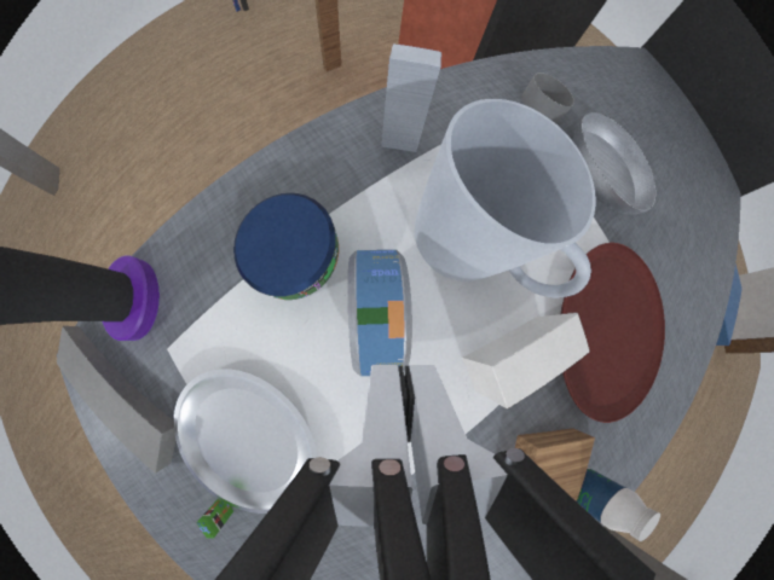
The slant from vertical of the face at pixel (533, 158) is 1 degree.
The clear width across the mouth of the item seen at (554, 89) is 0.06 m.
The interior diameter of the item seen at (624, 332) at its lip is 0.20 m.
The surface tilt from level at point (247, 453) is 0 degrees.
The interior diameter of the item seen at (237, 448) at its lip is 0.14 m.
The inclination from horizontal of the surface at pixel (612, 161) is 0 degrees.
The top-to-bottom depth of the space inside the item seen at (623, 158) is 0.03 m.
